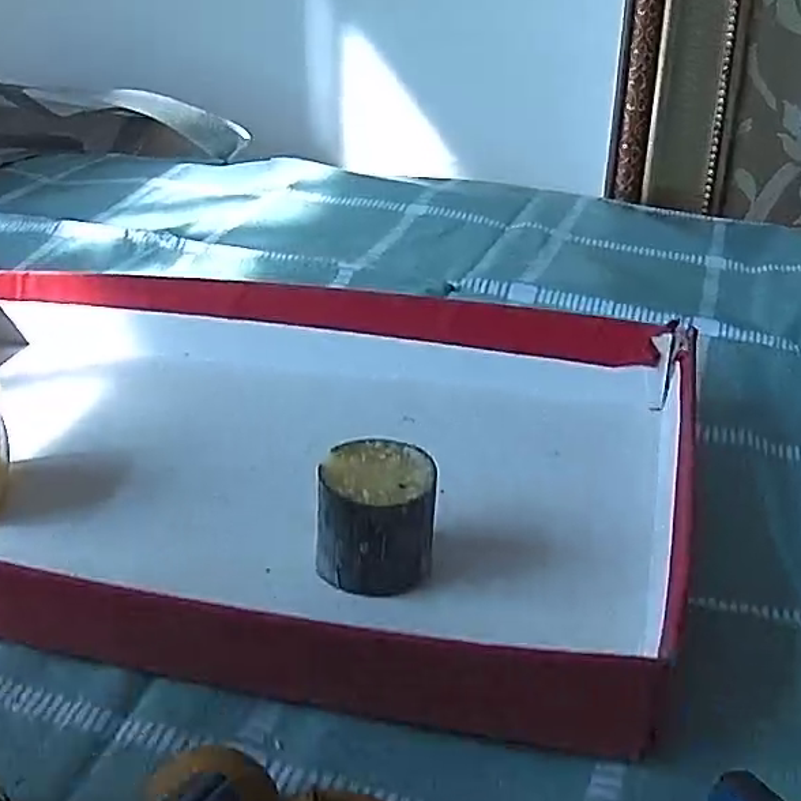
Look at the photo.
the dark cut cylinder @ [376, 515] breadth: 3 cm.
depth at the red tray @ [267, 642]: 25 cm.
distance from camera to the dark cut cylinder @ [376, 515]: 28 cm.
